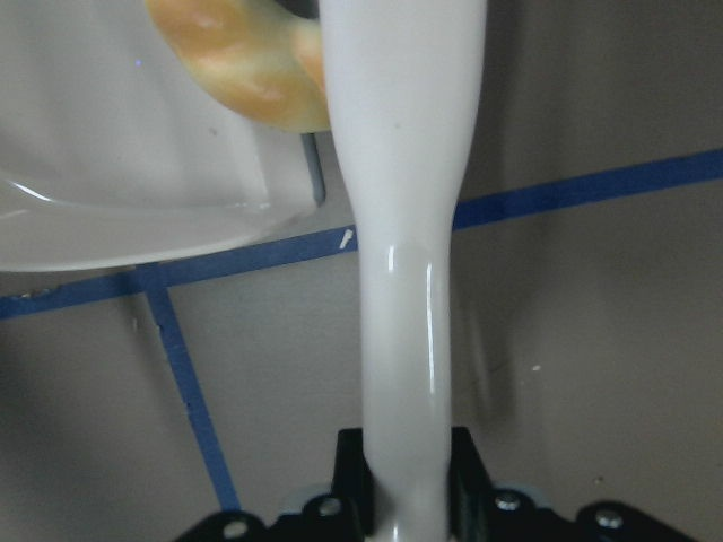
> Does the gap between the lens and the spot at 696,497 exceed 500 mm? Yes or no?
no
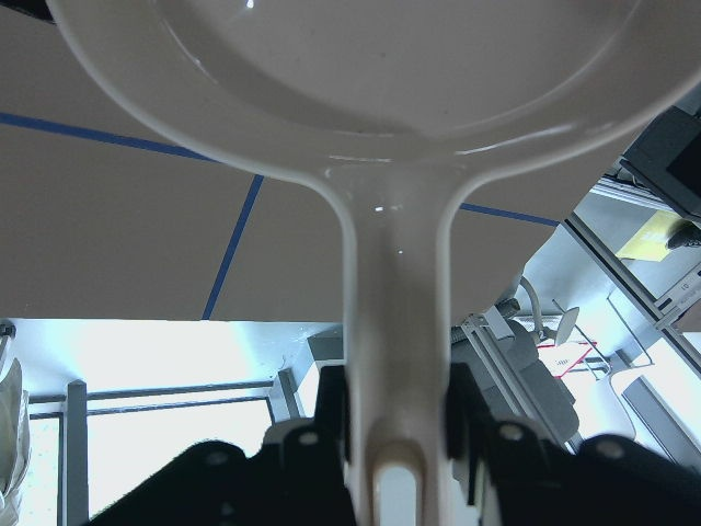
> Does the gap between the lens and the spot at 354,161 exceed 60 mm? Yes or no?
yes
